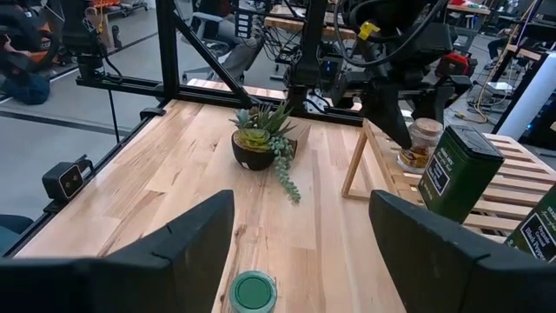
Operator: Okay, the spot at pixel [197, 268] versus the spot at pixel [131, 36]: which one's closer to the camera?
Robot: spot at pixel [197, 268]
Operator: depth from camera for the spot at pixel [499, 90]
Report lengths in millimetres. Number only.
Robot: 3104
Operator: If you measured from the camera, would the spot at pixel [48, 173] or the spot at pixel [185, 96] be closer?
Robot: spot at pixel [48, 173]
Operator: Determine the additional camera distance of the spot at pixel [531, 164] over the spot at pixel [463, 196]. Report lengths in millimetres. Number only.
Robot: 144
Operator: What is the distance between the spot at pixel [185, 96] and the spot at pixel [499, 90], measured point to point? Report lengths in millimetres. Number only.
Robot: 3621
